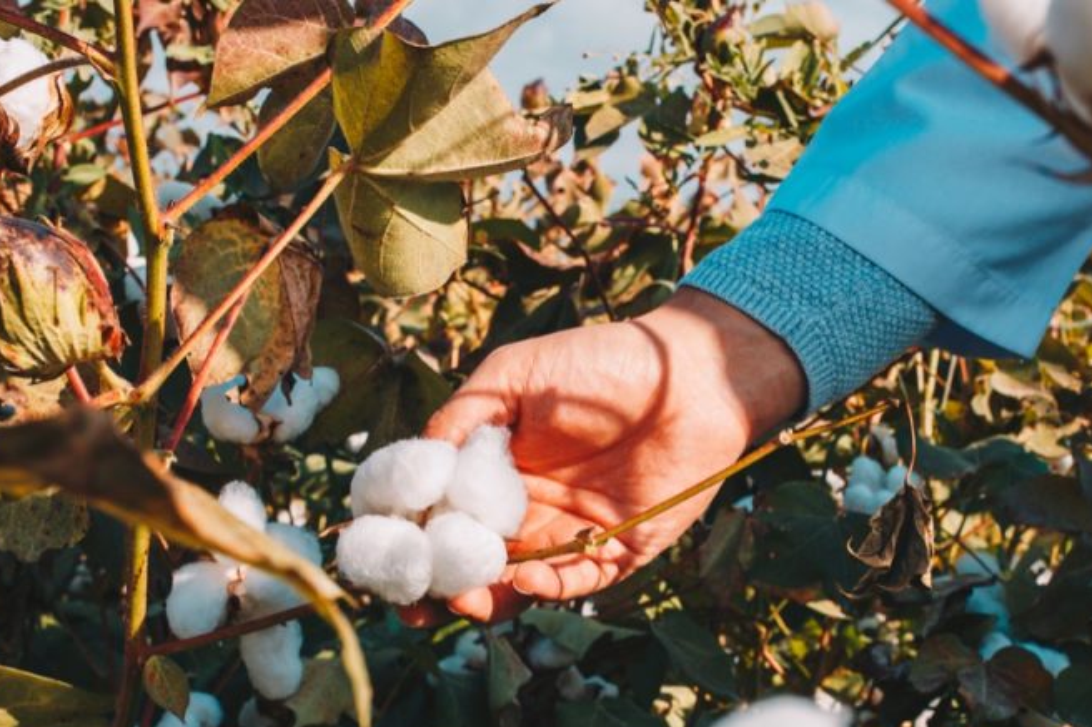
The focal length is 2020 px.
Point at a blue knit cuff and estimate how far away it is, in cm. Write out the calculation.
Location: (816, 300)
Edge pixels: (723, 245), (901, 351)
Size in the image = √((901 − 723)² + (351 − 245)²) = 207 px
True size ≈ 7.9 cm
Distance = focal length × true size / size in the image = 2020 × 7.9 / 207 = 77.1 cm
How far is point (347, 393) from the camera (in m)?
0.73
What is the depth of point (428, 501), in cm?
60.4
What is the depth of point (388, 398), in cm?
73.6
